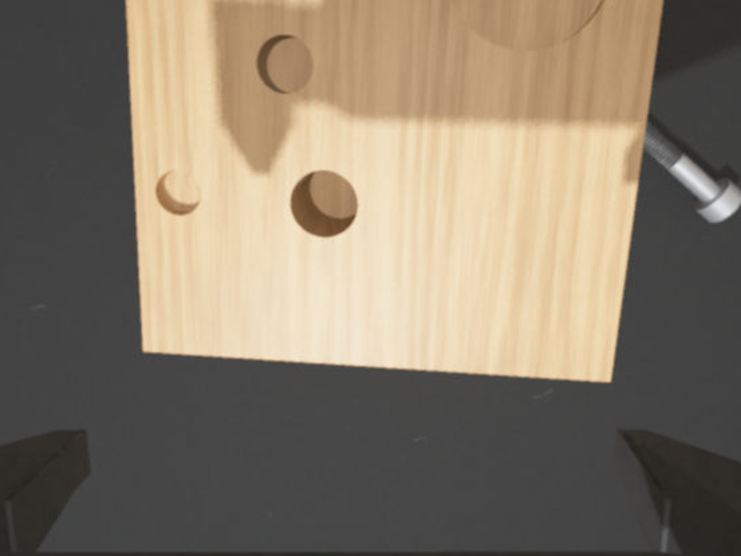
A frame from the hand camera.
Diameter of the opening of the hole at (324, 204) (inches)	0.8
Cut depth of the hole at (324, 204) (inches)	1.2
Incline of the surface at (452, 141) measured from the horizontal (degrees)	0
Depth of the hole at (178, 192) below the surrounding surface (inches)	0.2
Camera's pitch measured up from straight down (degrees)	17
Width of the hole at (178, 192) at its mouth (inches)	0.5
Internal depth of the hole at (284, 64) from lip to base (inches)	0.4
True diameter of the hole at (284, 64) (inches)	0.6
